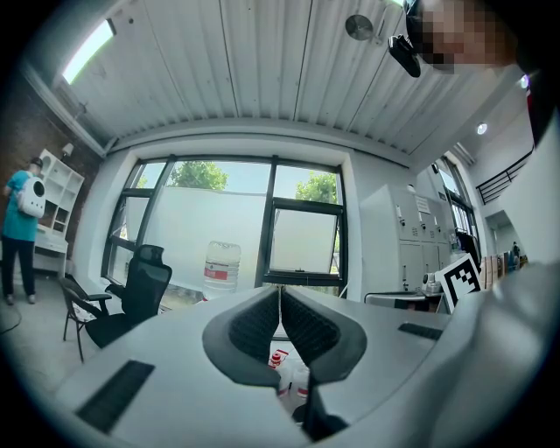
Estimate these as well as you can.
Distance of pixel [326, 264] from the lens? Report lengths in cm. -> 160.3 centimetres
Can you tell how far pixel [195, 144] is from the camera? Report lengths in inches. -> 63.6 inches
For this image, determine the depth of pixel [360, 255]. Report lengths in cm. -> 119.5 centimetres
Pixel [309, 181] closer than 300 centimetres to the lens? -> yes
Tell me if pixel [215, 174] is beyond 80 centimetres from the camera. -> yes
